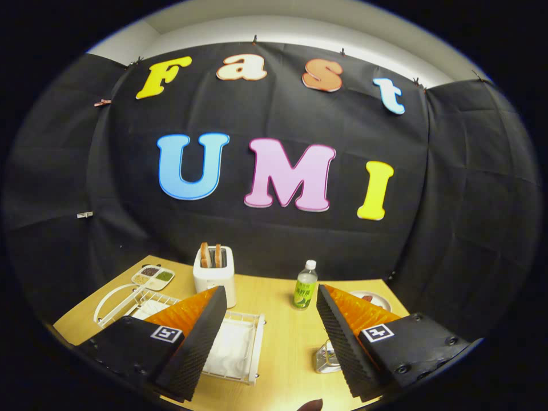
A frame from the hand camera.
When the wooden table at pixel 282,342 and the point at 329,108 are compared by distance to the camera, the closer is the wooden table at pixel 282,342.
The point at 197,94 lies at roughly 63.5 cm from the camera.
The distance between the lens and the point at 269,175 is 72.2 cm.
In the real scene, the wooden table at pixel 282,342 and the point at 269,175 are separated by 66.0 cm, point to point.
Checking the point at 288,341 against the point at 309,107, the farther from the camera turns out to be the point at 309,107.
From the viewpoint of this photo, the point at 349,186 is 75.2 cm away.
